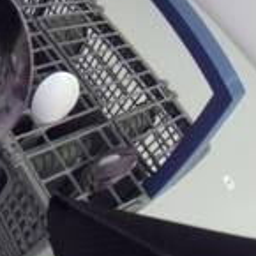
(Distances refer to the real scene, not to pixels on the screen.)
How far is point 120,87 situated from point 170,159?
0.080 metres

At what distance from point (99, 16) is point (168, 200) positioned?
201 millimetres

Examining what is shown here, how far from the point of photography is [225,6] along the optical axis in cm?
71.4

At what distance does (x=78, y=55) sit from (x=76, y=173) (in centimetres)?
9.3

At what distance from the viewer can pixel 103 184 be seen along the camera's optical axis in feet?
0.748

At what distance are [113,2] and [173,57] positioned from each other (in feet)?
0.404

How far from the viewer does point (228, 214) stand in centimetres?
45.8

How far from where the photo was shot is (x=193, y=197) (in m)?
0.444

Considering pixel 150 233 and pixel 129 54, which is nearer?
pixel 150 233

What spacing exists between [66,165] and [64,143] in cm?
1.4

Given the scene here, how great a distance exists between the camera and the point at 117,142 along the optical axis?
0.857 feet

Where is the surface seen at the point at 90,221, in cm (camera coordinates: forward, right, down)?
(9.3, -0.8, 2.2)

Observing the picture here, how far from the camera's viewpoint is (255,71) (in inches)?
27.14

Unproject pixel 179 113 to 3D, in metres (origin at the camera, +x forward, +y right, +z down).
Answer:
(0.312, 0.040, -0.010)

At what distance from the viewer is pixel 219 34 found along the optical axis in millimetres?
707

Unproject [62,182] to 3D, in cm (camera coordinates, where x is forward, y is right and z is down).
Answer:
(22.9, -3.7, 3.2)

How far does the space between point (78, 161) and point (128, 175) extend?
0.107ft

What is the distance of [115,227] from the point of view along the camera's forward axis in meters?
0.083

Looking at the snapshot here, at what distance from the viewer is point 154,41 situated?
0.580 metres
